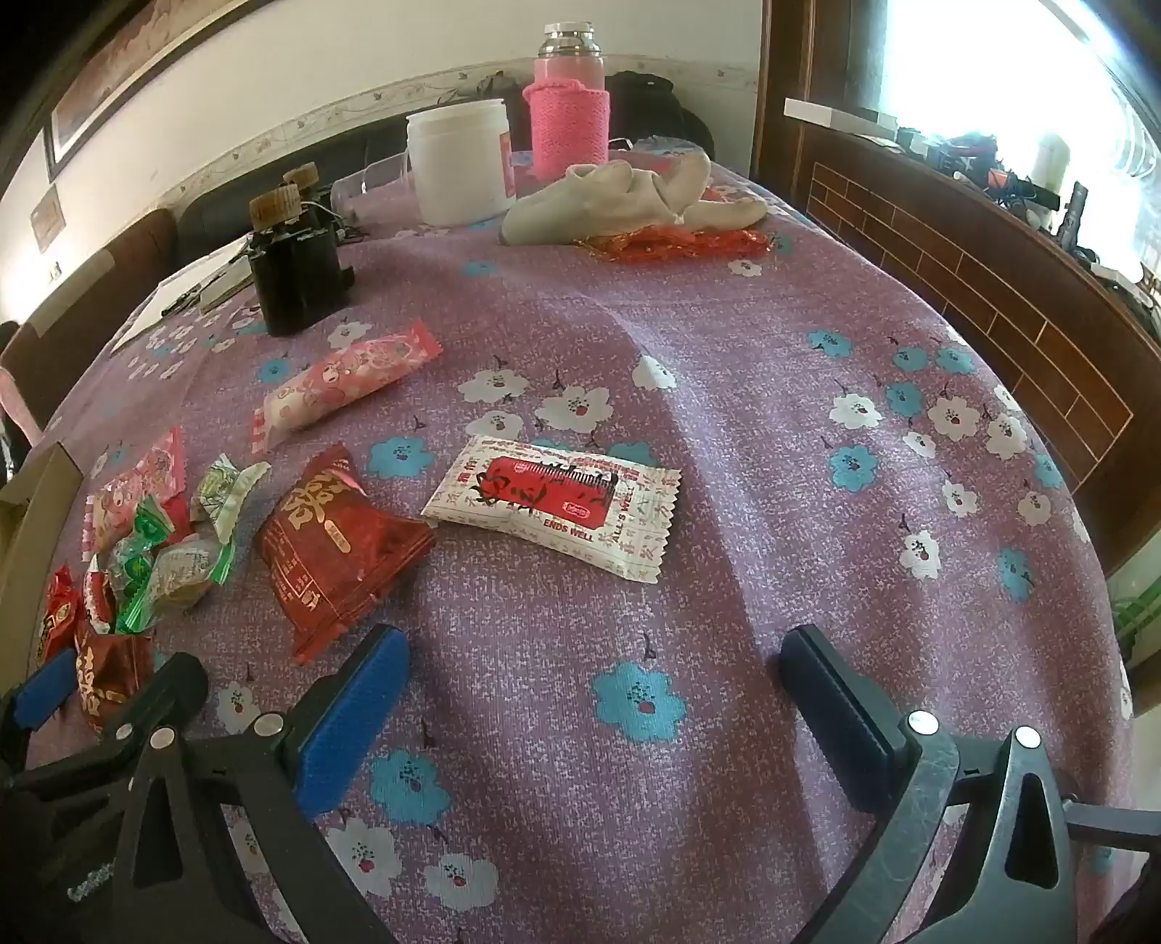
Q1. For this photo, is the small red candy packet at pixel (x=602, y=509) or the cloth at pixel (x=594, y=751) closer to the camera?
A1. The cloth.

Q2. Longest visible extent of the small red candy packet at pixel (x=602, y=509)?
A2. 0.070 meters.

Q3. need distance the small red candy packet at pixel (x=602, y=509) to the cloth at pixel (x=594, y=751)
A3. 0.065 meters.

